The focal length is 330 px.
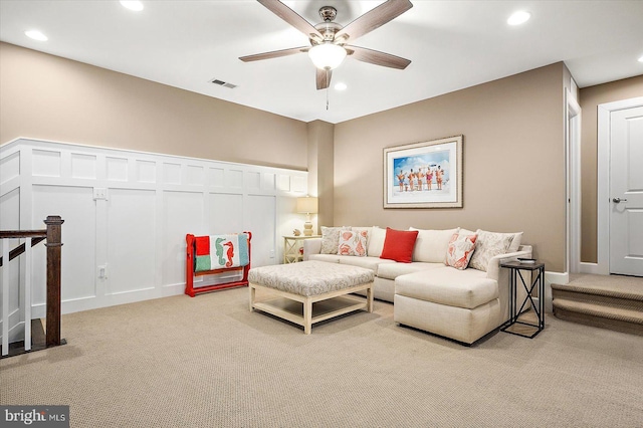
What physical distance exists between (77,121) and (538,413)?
490 cm

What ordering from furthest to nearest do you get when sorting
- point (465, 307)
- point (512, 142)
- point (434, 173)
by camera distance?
point (434, 173) → point (512, 142) → point (465, 307)

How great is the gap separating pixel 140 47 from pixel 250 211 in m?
2.63

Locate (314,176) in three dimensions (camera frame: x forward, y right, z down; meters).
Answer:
(5.99, -0.12, -0.68)

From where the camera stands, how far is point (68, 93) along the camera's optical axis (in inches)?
145

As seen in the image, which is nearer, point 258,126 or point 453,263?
point 453,263

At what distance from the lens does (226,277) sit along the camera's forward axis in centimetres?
498

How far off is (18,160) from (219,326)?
265 cm

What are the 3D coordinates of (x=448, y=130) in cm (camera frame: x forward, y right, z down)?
(463, 178, -118)

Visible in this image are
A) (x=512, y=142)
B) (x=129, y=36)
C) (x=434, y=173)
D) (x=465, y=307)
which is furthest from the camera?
(x=434, y=173)

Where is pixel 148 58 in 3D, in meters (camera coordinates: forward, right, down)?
(3.66, -1.92, -1.72)

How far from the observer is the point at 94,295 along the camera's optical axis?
150 inches

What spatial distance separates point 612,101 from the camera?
164 inches

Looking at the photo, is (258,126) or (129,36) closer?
(129,36)

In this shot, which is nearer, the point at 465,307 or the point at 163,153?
the point at 465,307

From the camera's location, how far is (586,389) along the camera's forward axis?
6.72 feet

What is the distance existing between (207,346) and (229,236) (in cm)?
213

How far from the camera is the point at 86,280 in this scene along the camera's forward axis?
148 inches

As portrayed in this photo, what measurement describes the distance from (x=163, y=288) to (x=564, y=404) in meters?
4.25

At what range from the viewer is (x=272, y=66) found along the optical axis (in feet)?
12.6

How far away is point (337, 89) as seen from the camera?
15.0 ft

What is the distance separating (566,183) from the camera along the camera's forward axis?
365 cm

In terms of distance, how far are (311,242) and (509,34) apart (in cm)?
356
